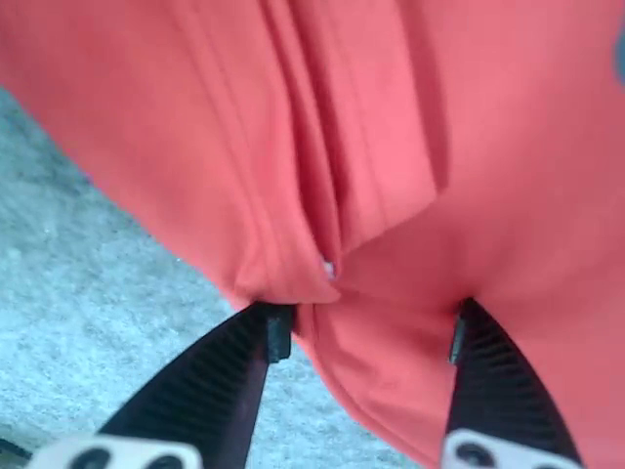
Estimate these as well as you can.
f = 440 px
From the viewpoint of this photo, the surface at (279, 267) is 0.112 meters away.
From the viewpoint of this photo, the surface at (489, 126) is 0.087 meters away.
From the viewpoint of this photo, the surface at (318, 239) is 0.108 meters away.
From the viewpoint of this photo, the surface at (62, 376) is 0.173 meters away.
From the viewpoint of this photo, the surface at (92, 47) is 0.087 meters away.
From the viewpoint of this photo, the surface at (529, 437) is 0.078 meters away.
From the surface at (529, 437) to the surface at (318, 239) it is 0.059 meters.
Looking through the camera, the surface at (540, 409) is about 0.083 meters away.
